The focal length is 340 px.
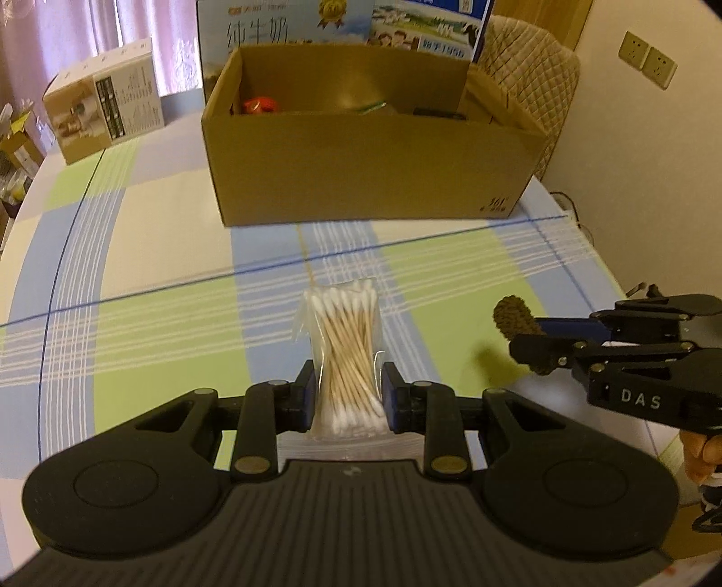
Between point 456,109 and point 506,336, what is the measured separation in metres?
0.408

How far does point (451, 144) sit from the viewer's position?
0.276 metres

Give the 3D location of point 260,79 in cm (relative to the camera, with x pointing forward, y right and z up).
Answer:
(37.4, -12.2, 27.6)

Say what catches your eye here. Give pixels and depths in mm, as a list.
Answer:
- cardboard box (369,149): 270 mm

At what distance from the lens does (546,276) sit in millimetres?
341

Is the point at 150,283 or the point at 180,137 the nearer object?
the point at 150,283

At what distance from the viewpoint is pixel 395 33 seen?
465 mm

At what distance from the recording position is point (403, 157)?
283 millimetres

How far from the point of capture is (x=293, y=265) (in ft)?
1.020

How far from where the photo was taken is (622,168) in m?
0.627

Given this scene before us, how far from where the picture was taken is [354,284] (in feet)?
0.540

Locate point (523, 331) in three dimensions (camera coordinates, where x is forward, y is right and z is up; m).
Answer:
(0.184, 0.104, -0.027)

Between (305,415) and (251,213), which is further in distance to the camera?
(251,213)

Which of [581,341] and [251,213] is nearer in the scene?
[581,341]

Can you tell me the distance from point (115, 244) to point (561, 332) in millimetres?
411

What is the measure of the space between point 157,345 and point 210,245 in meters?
0.113

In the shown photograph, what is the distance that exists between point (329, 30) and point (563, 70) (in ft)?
2.146

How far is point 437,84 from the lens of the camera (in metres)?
0.416
